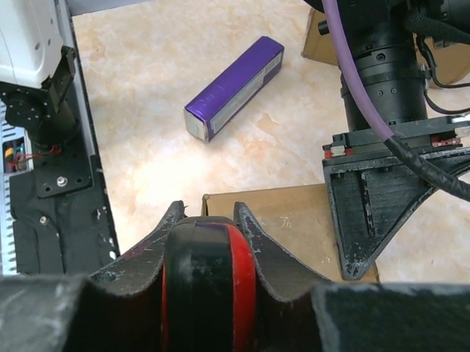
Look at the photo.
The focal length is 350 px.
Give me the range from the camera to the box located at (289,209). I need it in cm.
26.1
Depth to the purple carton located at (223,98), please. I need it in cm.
47.4
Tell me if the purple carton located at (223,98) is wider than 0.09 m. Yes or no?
no
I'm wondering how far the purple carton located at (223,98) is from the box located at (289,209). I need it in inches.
9.8
